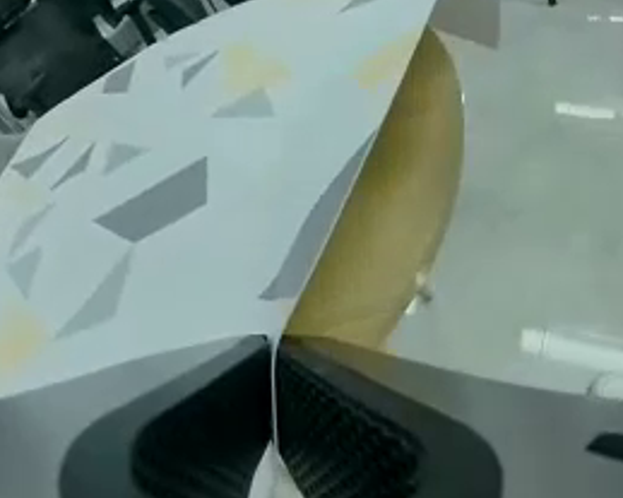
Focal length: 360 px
- Is the spot at pixel (544,203) in front of the spot at pixel (58,159), as seen from the camera? (yes/no)
- No.
- Do you think the spot at pixel (114,32) or the spot at pixel (571,227) is closer to the camera? Answer in a sentence.
- The spot at pixel (571,227) is closer to the camera.
- Which sits further from the lens, the spot at pixel (532,68) or the spot at pixel (126,83)? Answer in a sentence.
- I think the spot at pixel (532,68).
- how far is it the spot at pixel (532,68) to the spot at pixel (114,32)
Tell me briefly.
- 66.2 in
- How far is the spot at pixel (547,150) from me, looking through this camera? Tell me briefly.
- 37.0 in.
